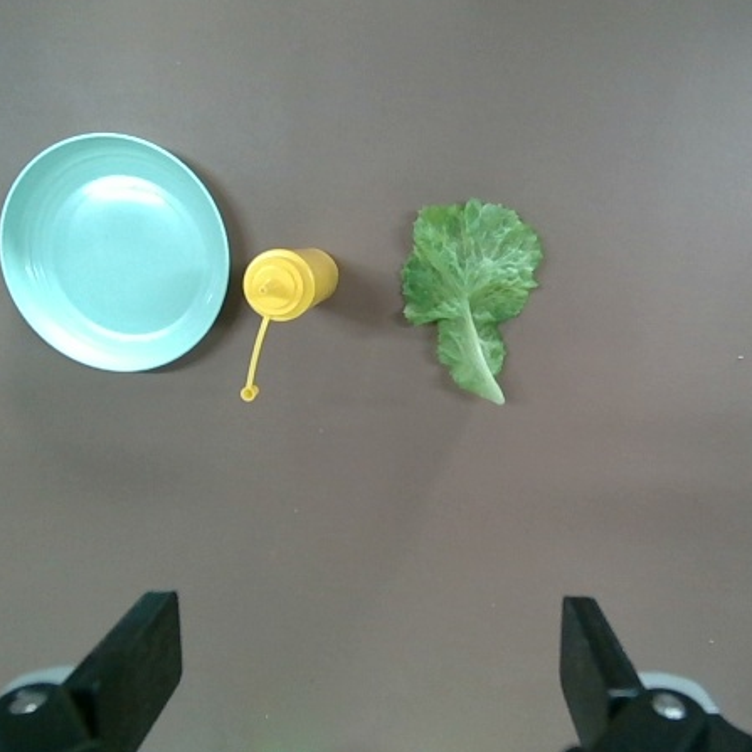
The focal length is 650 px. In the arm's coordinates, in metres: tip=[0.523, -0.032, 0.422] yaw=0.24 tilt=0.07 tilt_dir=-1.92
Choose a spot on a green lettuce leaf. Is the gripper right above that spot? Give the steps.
Green lettuce leaf: pixel (473, 261)
Where the gripper would land: (422, 357)
Error right in the image ≈ 0.044 m
Error up in the image ≈ 0.084 m
Image right, in the arm's axes = (cos(yaw), sin(yaw)) = (cos(0.24), sin(0.24)) = (0.971, 0.238)
Image up, in the arm's axes = (-sin(yaw), cos(yaw)) = (-0.238, 0.971)
Move = error right * image right + error up * image up = 0.044 * (0.971, 0.238) + 0.084 * (-0.238, 0.971) = (0.023, 0.092) m
Target = tip + move = (0.523, -0.032) + (0.023, 0.092) = (0.546, 0.060) m
Distance to move = sqrt(0.023^2 + 0.092^2) = 0.095 m
Lined up (within 0.02 m)? 0.095 >= 0.02, so no
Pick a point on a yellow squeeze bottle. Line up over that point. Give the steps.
Yellow squeeze bottle: pixel (286, 280)
Where the gripper would land: (422, 357)
Error right in the image ≈ -0.083 m
Error up in the image ≈ 0.075 m
Image right, in the arm's axes = (cos(yaw), sin(yaw)) = (cos(0.24), sin(0.24)) = (0.971, 0.238)
Image up, in the arm's axes = (-sin(yaw), cos(yaw)) = (-0.238, 0.971)
Move = error right * image right + error up * image up = -0.083 * (0.971, 0.238) + 0.075 * (-0.238, 0.971) = (-0.098, 0.053) m
Target = tip + move = (0.523, -0.032) + (-0.098, 0.053) = (0.425, 0.021) m
Distance to move = sqrt((-0.098)^2 + 0.053^2) = 0.111 m
Already lined up (within 0.02 m)? 0.111 >= 0.02, so no
